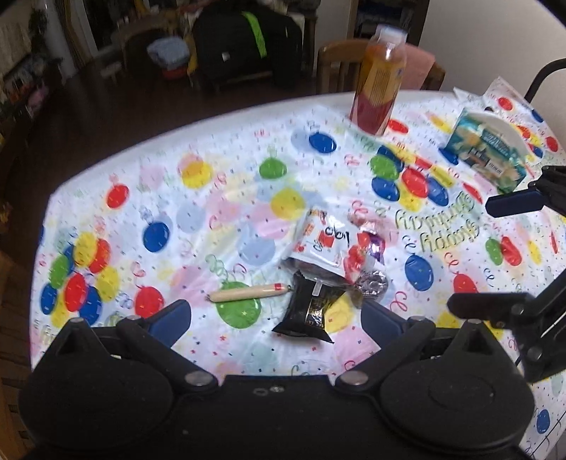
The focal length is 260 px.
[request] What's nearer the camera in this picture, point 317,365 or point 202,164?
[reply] point 317,365
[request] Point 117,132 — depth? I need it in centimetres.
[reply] 154.3
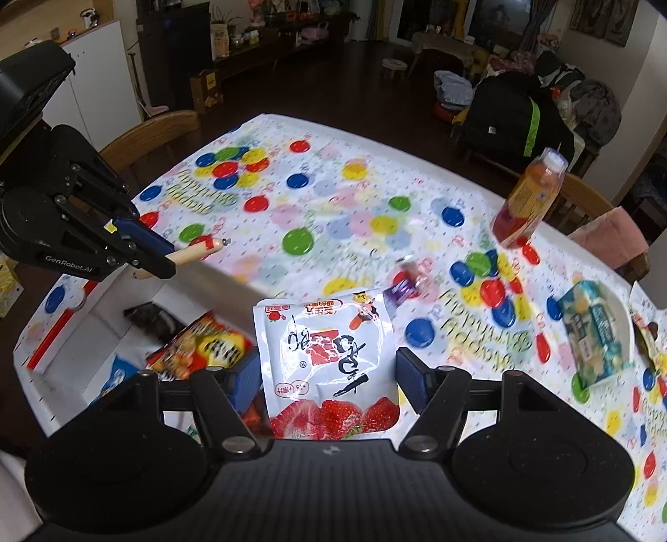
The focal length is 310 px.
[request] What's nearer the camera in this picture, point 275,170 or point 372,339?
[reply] point 372,339
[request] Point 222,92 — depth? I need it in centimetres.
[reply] 220.9
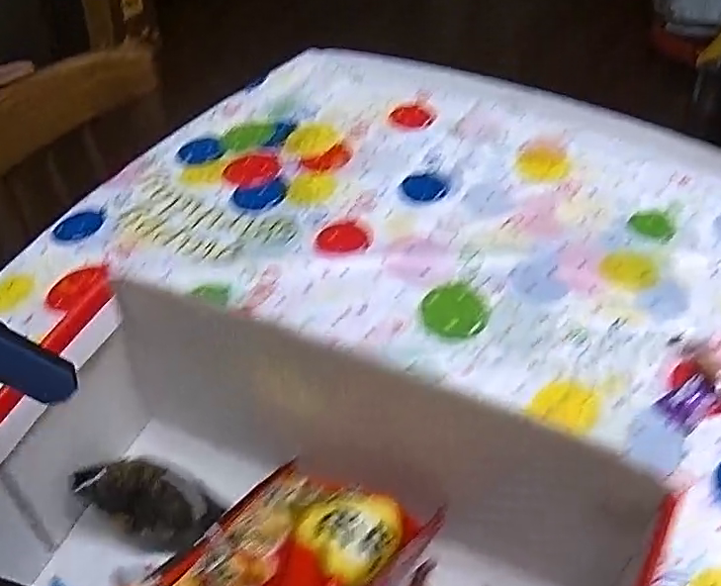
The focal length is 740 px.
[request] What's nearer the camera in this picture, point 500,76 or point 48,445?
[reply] point 48,445
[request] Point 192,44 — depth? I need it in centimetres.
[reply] 247.2
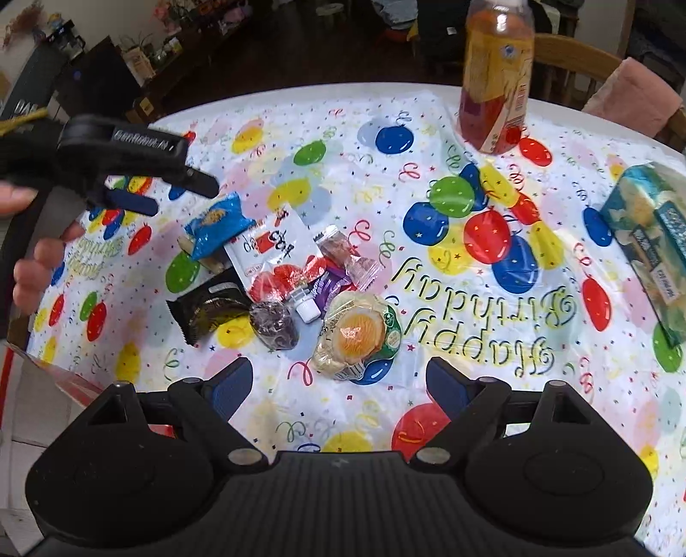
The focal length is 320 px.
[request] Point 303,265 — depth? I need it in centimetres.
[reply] 25.8
